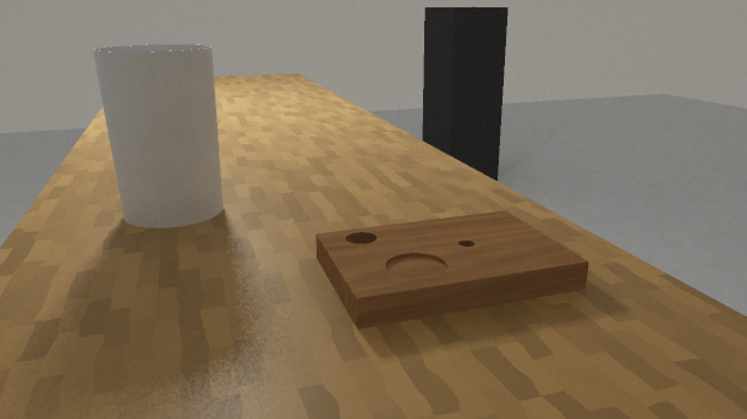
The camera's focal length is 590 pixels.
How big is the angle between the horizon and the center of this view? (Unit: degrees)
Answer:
19
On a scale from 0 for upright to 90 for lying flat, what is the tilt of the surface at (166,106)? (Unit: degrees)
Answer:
1
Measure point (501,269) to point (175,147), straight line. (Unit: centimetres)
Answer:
31.1
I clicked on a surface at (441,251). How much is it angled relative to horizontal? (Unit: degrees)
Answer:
1
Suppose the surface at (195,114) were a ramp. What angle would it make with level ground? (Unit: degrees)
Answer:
89
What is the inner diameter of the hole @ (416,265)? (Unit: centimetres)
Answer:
4.4
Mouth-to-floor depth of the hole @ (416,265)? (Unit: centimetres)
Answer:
0.3
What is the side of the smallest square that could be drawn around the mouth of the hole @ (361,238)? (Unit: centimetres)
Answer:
2.5
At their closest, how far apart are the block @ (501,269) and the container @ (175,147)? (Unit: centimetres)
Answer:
14.8
